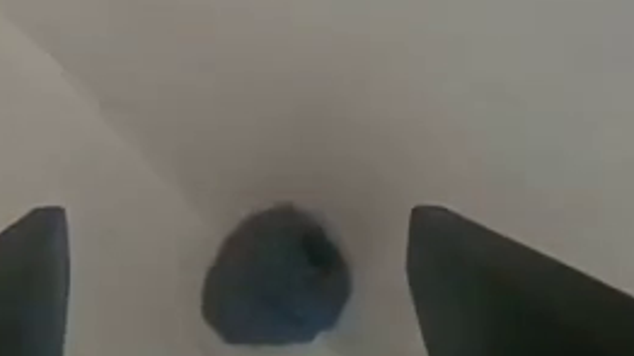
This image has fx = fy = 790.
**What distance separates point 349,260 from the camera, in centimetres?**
15.2 centimetres

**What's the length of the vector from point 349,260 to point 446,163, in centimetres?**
2.5 centimetres

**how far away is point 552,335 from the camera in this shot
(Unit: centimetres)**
7.9 centimetres

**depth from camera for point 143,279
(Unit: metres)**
0.151 metres

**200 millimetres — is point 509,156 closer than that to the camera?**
yes

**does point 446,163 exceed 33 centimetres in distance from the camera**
no

